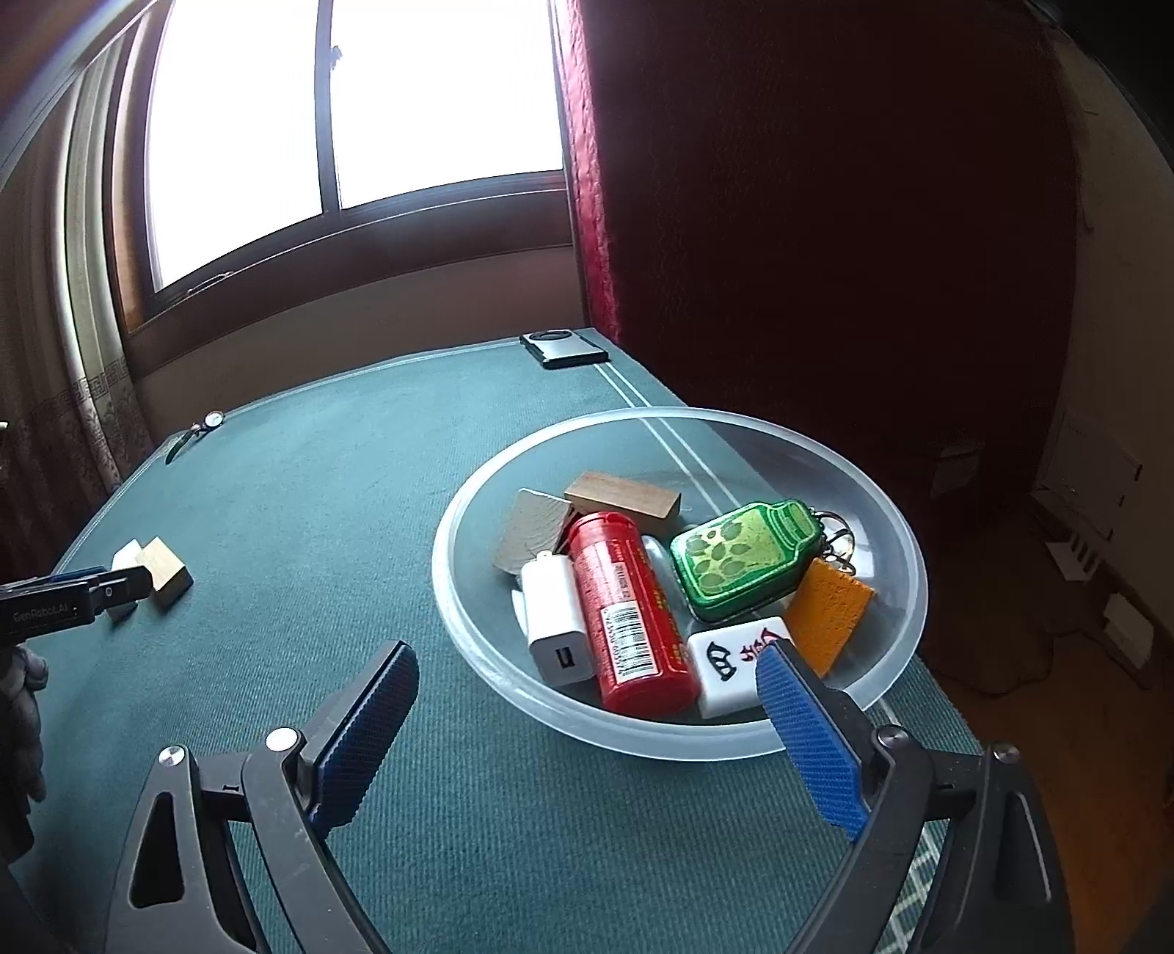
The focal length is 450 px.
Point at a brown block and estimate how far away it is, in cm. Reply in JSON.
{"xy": [624, 500], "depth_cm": 24.3}
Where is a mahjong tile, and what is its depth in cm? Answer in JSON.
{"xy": [734, 661], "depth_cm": 14.8}
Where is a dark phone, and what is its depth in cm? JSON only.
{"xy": [563, 347], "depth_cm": 52.8}
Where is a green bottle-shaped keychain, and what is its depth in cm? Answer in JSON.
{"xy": [742, 558], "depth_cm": 17.8}
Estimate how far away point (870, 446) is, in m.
0.743
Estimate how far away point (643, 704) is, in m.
0.141
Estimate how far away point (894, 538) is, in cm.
18.0
